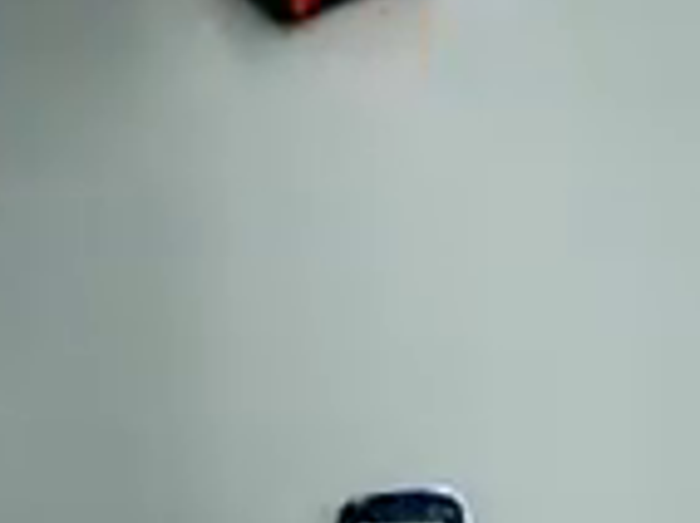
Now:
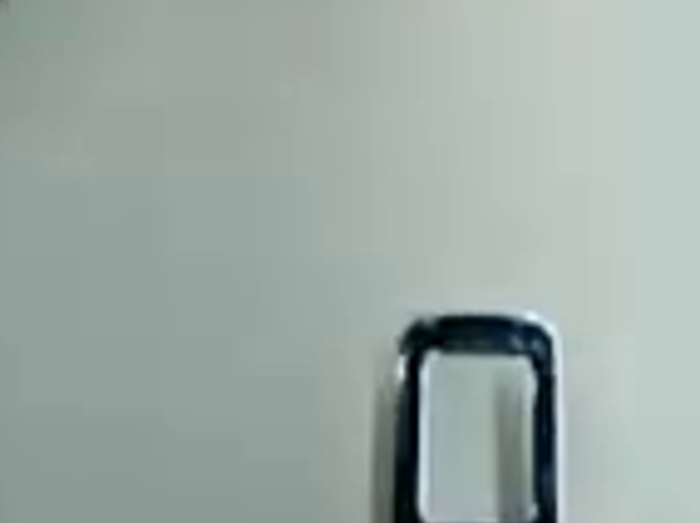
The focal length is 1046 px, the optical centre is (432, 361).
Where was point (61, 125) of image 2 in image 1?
out of view
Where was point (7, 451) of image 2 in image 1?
out of view
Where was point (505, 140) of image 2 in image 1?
[391, 357]
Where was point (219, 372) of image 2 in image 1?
out of view
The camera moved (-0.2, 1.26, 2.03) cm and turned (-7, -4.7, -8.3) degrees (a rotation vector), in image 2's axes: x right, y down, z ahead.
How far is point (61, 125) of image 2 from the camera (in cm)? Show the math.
Same point in image 1: out of view, so can't triangulate
Depth by eye: about 17.5 cm
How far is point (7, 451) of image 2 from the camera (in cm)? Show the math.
Same point in image 1: out of view, so can't triangulate
Depth by eye: about 15.0 cm
